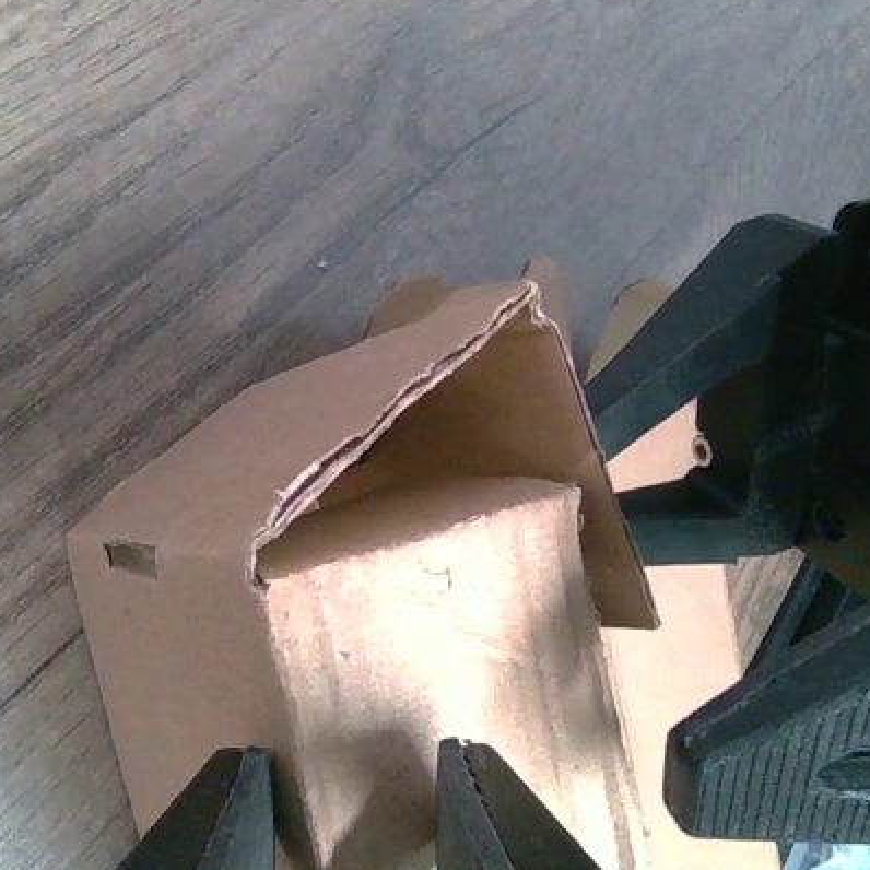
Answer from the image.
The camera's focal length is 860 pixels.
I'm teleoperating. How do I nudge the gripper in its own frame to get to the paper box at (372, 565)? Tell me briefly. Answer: You'd move 0 inches to the right, 1 inch up and 0 inches forward.
